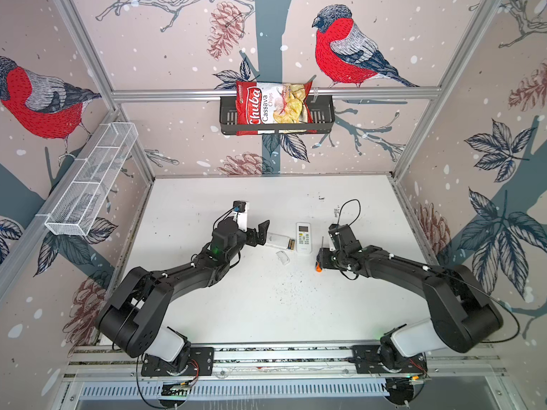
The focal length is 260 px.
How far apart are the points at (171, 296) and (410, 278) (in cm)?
47.2
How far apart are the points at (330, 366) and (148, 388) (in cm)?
51.1
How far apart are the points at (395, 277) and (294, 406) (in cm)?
44.5
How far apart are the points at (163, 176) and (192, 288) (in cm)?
82.8
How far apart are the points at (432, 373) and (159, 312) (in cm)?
77.5
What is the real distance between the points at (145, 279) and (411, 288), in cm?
53.3
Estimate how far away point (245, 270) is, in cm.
93.8
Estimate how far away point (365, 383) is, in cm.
71.4
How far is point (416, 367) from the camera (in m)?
0.728
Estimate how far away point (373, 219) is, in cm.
108.1
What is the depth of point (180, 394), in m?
0.724
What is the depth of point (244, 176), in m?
1.277
